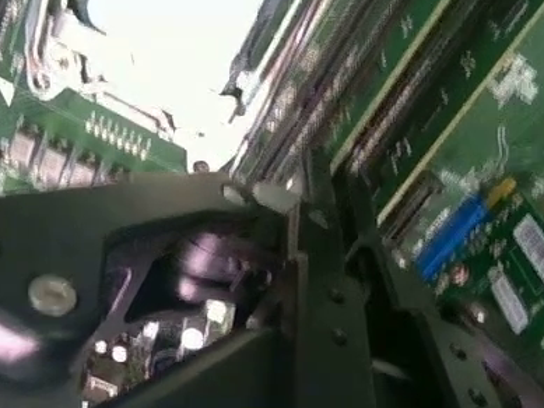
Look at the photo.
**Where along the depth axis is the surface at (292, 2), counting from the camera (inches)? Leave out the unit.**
6.2

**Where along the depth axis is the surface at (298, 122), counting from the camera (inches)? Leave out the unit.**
6.9

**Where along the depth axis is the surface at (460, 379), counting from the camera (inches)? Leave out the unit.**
3.4

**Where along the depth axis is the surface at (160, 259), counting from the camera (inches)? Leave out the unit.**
4.4

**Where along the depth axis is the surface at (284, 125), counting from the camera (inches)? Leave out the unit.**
7.0

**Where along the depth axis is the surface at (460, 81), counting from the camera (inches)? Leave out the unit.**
5.9

